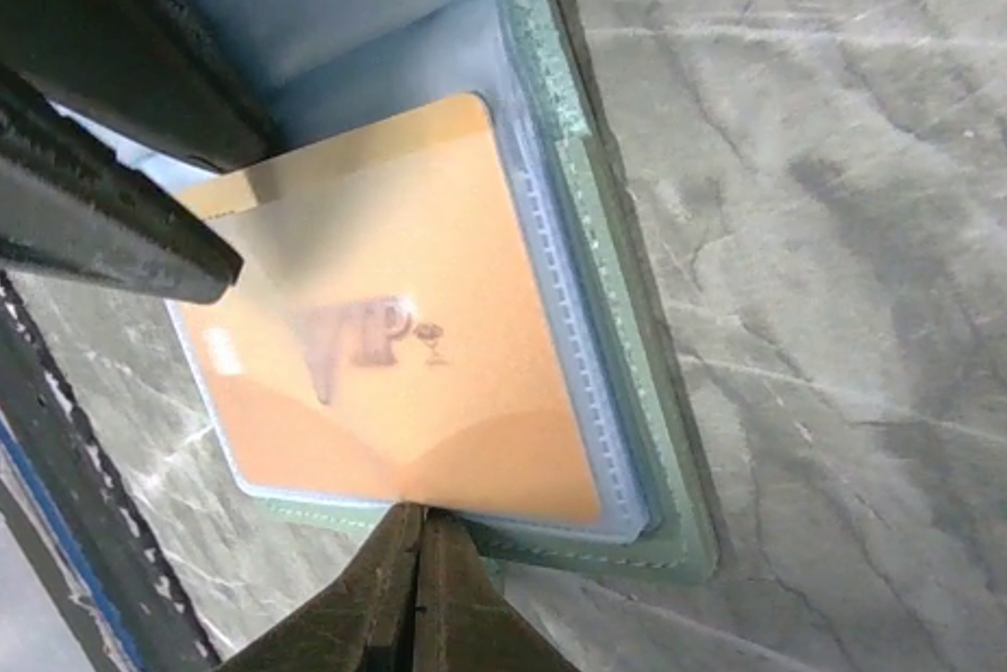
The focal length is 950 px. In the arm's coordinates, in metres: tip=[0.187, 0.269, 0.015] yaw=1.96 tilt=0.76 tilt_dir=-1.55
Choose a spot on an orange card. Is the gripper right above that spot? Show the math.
Orange card: pixel (377, 362)
Where the gripper would land: (451, 504)
Error right in the picture: about -0.007 m
Error up in the picture: about 0.028 m
Picture right, in the arm's axes = (cos(yaw), sin(yaw)) = (cos(1.96), sin(1.96)) = (-0.379, 0.925)
Picture up, in the arm's axes = (-sin(yaw), cos(yaw)) = (-0.925, -0.379)
Move = error right * picture right + error up * picture up = -0.007 * (-0.379, 0.925) + 0.028 * (-0.925, -0.379) = (-0.023, -0.017) m
Target = tip + move = (0.187, 0.269) + (-0.023, -0.017) = (0.164, 0.252) m
Length of the move = sqrt((-0.023)^2 + (-0.017)^2) = 0.029 m
Lined up (within 0.02 m)? 0.029 >= 0.02, so no
